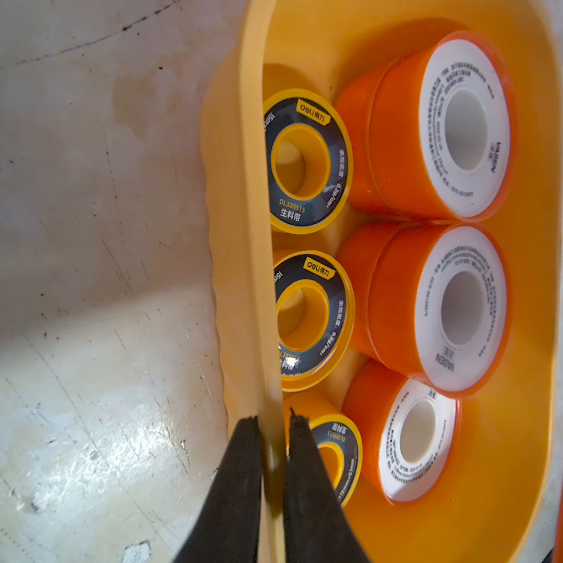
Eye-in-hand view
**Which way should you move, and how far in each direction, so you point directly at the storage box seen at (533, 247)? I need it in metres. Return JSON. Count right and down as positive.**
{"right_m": 0.132, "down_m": -0.010}

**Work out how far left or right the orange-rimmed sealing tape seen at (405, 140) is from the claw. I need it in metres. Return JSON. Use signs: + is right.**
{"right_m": 0.053}

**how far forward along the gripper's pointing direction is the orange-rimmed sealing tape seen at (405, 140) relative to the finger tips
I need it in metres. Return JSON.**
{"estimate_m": 0.072}

